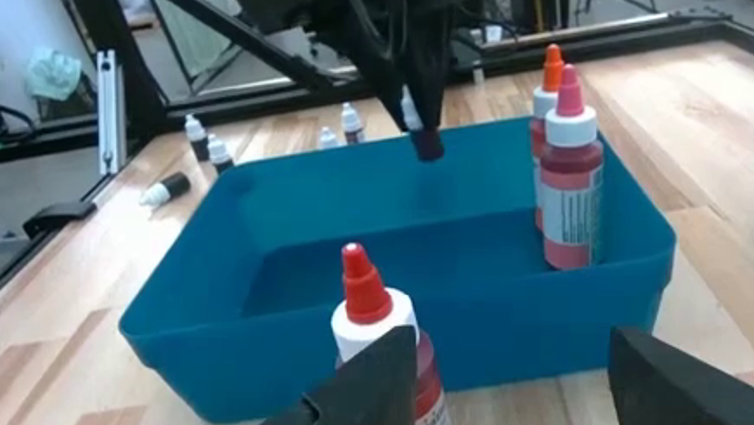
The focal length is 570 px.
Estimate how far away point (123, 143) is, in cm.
64.7
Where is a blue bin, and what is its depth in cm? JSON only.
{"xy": [243, 236], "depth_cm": 39.4}
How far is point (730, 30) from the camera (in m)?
0.694
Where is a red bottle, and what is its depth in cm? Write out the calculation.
Location: (571, 174)
Endpoints: (541, 167), (602, 167)
Apparent span = 602 − 541 = 61 px
Physical span ≈ 3.3 cm
Distance from the camera = focal length × physical span / apparent span = 570 × 3.3 / 61 = 30.8 cm
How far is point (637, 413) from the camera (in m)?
0.093
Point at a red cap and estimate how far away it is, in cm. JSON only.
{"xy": [366, 295], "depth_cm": 17.1}
